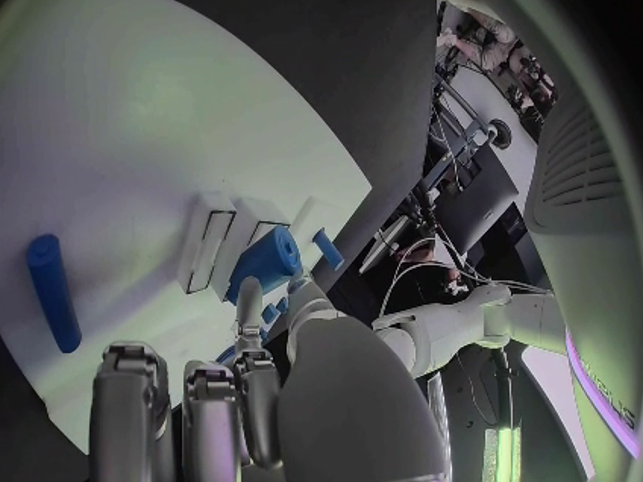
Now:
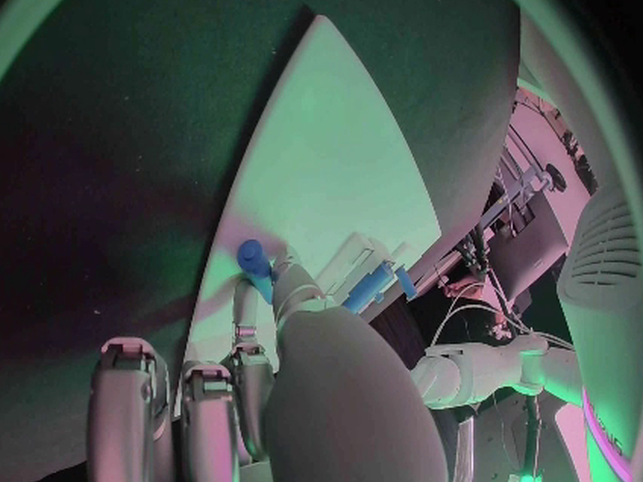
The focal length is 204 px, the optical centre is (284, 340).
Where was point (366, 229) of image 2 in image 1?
[216, 184]
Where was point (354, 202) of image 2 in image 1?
[155, 147]
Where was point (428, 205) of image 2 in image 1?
[331, 138]
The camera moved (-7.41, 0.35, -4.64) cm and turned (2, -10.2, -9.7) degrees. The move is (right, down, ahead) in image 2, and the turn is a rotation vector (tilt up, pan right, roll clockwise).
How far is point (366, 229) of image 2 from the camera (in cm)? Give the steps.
Match in image 1: (216, 184)
Lens distortion: too large to triangulate
Estimated depth ≈ 14.8 cm
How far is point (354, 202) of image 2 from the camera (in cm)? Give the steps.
Match in image 1: (155, 147)
Lens distortion: too large to triangulate
Estimated depth ≈ 11.4 cm
